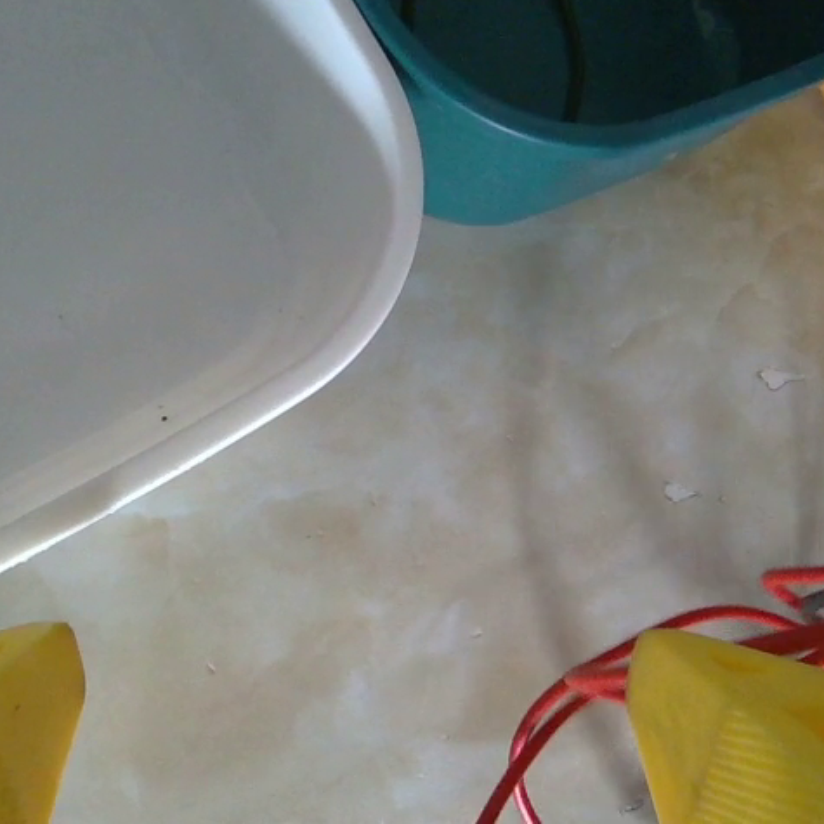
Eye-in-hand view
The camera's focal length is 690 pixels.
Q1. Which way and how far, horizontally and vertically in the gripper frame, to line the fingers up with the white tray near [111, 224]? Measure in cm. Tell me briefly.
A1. Shift 6.4 cm to the left and 3.8 cm up.

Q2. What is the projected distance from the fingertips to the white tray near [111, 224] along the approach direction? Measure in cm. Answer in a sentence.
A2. For the fingertips to be even with the white tray, the arm must advance 11.2 cm.

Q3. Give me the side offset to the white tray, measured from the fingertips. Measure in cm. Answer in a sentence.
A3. I need to move sideways to line up with the white tray, and the move is 6.4 cm to the left.

